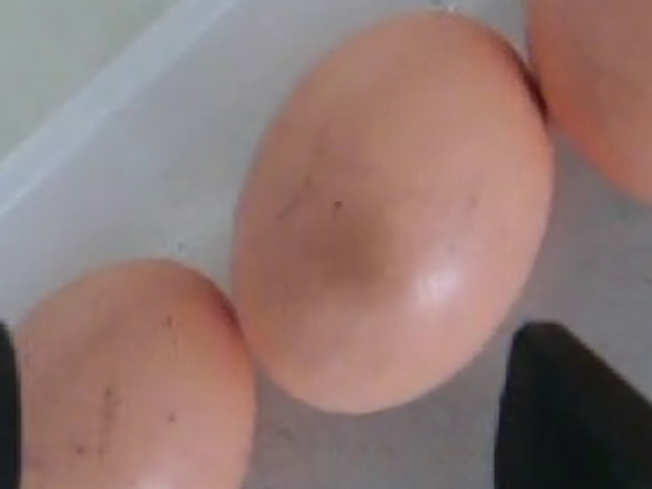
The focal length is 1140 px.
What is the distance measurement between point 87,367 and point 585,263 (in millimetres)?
79

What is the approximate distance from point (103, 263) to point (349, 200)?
0.249ft

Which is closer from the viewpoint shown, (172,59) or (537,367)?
(537,367)

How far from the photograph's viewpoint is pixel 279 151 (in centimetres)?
15.6

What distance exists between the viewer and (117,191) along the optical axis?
0.687ft

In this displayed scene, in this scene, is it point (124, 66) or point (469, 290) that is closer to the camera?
point (469, 290)

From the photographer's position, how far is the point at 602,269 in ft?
0.602

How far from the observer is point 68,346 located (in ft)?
0.534

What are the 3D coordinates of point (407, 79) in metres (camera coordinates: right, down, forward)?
(0.011, -0.022, 0.151)

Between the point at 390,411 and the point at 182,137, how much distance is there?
0.197 feet

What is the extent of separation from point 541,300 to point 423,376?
1.53 inches

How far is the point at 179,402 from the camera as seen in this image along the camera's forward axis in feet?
0.530

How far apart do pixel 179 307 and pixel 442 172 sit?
0.045 meters

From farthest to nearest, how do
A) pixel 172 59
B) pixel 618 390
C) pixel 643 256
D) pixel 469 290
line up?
pixel 172 59
pixel 643 256
pixel 469 290
pixel 618 390

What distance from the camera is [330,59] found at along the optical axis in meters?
0.160

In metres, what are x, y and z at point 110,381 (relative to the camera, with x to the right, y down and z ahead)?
(-0.030, 0.019, 0.160)

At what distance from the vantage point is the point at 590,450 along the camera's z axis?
0.318 feet

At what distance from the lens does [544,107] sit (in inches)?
6.29

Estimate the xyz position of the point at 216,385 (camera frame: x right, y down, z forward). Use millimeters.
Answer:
(-16, 20, 166)

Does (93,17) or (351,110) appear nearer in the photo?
(351,110)

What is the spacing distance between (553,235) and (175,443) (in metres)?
0.068

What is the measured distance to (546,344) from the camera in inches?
4.49

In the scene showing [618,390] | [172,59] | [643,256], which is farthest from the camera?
[172,59]
